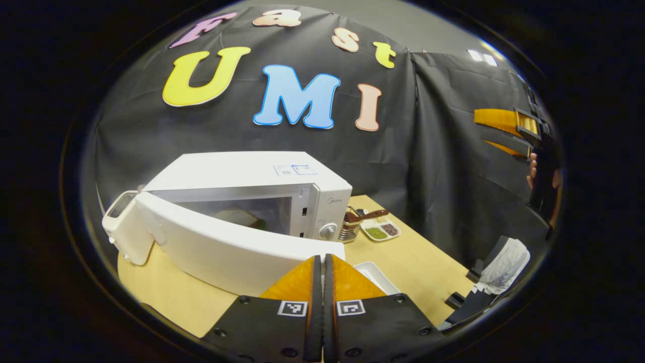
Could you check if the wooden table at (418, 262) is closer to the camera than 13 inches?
no
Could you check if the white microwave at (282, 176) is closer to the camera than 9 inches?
no
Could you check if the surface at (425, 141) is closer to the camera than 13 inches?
no
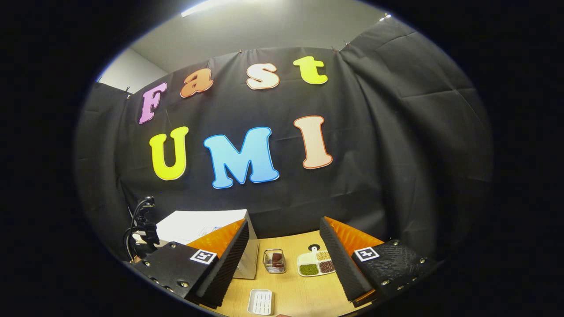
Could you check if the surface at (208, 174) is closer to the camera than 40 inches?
yes
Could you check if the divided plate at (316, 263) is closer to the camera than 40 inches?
yes
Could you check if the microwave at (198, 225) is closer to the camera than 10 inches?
no
